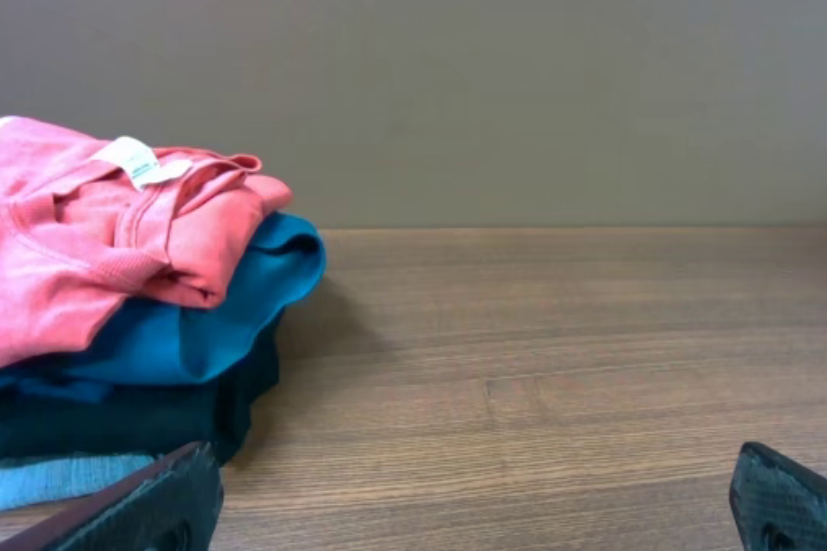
Operator: If a spotlight crossed the photo starting at the left edge, would it light the cloth seen at 2,484 before or after lighting the centre? Answer in JSON.
Robot: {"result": "before"}
Operator: Which side should I shove the fabric seen at 13,426 from, right or left, so it slides out of the frame across the more distant side edge? Answer in JSON.
Robot: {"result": "left"}
